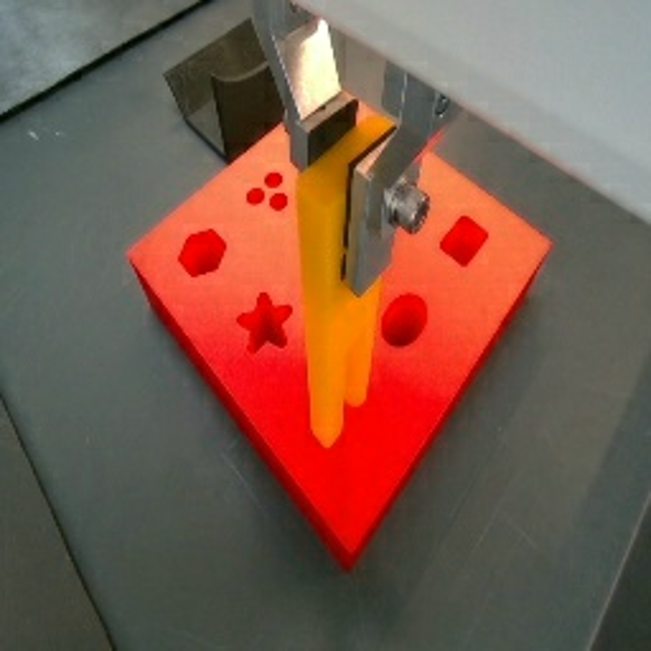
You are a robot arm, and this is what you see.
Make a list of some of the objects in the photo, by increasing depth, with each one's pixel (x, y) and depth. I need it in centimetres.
1. red shape sorter board: [222, 270]; 29.0 cm
2. black plastic holder: [227, 92]; 36.5 cm

